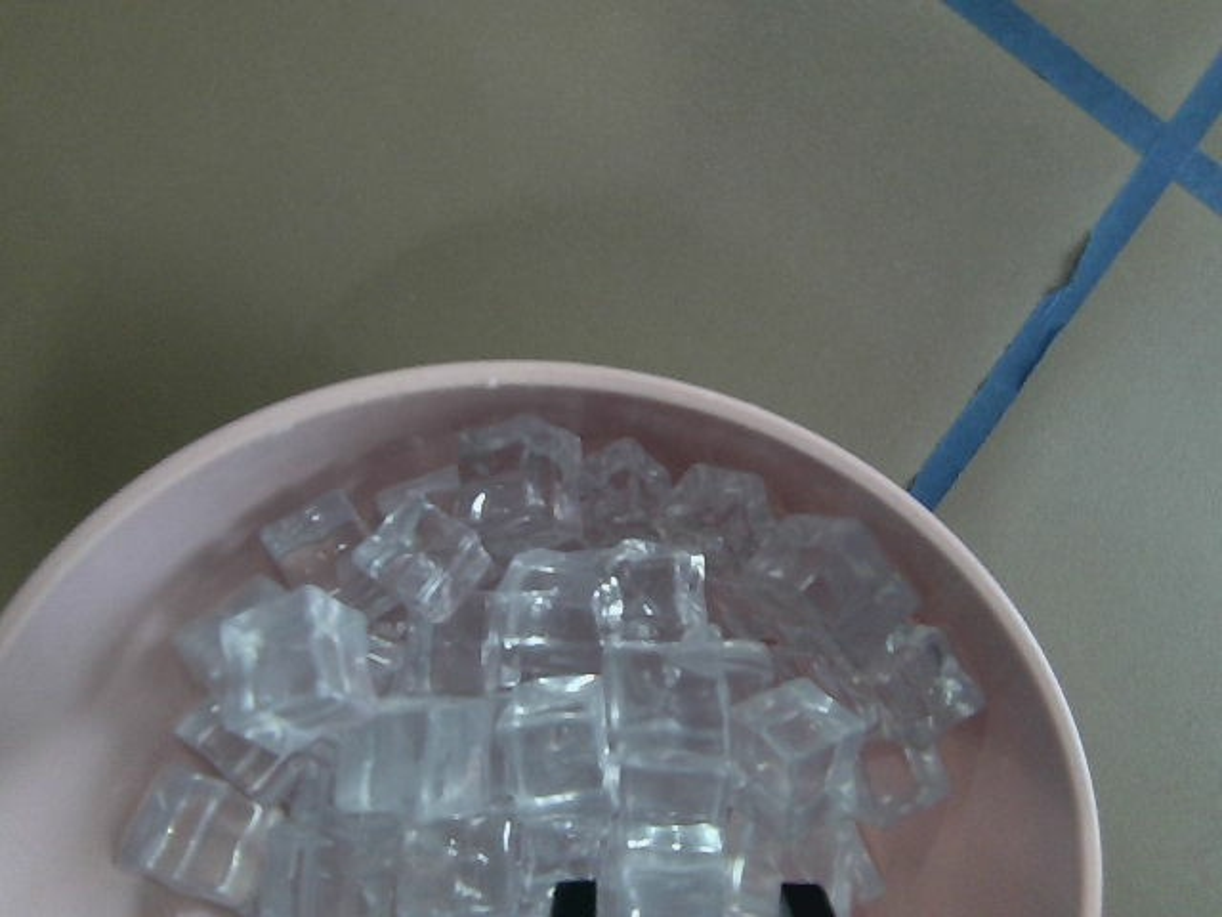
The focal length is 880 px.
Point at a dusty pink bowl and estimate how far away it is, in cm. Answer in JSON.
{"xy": [96, 692], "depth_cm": 17.3}
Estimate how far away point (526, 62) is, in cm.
22.0
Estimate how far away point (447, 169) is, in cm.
22.3
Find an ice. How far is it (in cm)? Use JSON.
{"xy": [197, 835], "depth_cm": 19.5}
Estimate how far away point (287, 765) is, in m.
0.196
